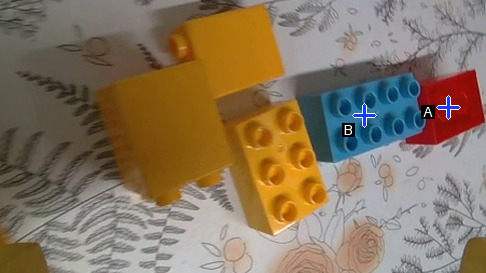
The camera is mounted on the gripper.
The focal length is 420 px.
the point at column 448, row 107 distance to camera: 22.6 centimetres
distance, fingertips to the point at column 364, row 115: 12.0 centimetres
